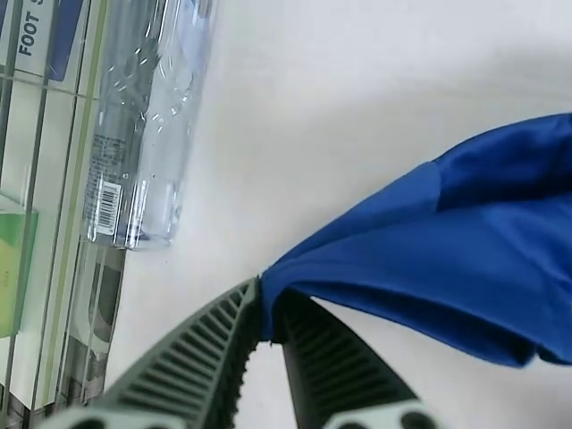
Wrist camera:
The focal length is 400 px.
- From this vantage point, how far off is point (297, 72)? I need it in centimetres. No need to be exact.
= 25
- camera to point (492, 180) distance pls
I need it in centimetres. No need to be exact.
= 18
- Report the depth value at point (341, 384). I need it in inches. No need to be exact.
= 3
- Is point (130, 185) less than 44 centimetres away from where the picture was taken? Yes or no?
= yes
